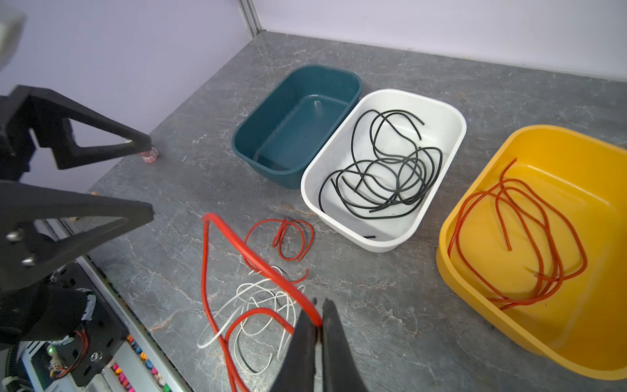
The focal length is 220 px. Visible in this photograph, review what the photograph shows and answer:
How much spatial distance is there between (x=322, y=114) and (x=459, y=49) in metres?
0.349

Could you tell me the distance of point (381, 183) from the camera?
358 millimetres

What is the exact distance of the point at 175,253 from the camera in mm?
370

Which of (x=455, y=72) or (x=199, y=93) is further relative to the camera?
(x=199, y=93)

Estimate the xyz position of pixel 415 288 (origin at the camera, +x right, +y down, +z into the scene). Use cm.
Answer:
(12.5, 11.9, 27.8)

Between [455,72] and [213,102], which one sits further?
[213,102]

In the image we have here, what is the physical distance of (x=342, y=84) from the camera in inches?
17.30

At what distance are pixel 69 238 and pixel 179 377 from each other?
0.238 meters

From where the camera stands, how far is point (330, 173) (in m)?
0.370

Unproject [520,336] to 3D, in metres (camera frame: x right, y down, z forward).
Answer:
(0.183, 0.125, 0.197)

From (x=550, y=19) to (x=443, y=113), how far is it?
293 millimetres

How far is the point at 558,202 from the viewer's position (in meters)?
0.294

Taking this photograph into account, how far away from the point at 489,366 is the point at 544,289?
102mm

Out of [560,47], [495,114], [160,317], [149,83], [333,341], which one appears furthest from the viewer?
[149,83]

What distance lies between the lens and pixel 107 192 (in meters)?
0.477

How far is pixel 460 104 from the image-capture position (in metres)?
0.413

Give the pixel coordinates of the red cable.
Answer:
[237, 243]

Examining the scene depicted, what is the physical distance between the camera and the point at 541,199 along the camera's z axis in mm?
294
